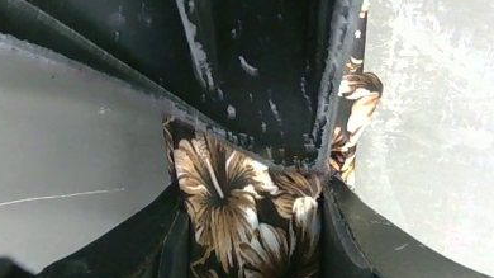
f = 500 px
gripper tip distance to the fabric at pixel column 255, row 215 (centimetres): 3.5
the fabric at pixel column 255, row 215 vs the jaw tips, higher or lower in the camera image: lower
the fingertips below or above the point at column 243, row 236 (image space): above
